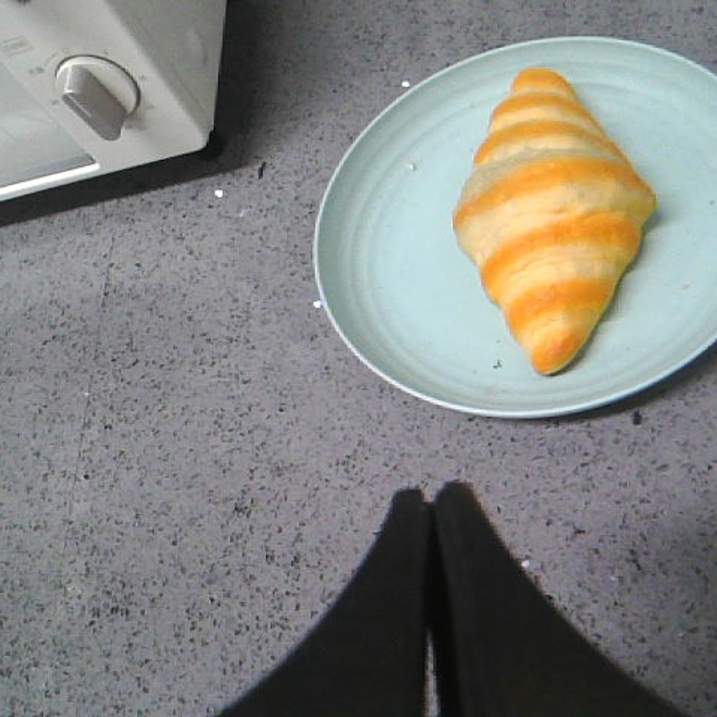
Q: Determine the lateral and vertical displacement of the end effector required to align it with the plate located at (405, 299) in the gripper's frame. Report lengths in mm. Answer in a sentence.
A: To line the gripper up with the plate located at (405, 299) in its own frame, it should move 13 millimetres to the left and 30 millimetres down.
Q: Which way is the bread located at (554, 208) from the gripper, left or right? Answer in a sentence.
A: In the photo, the bread located at (554, 208) is found to the right of the gripper.
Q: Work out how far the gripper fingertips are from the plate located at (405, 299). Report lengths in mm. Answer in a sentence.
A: The distance separating the plate located at (405, 299) from the fingertips is 232 millimetres.
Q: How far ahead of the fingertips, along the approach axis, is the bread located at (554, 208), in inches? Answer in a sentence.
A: Counting only the direction the gripper points, the bread located at (554, 208) is ahead of the jaw tips by 7.6 inches.
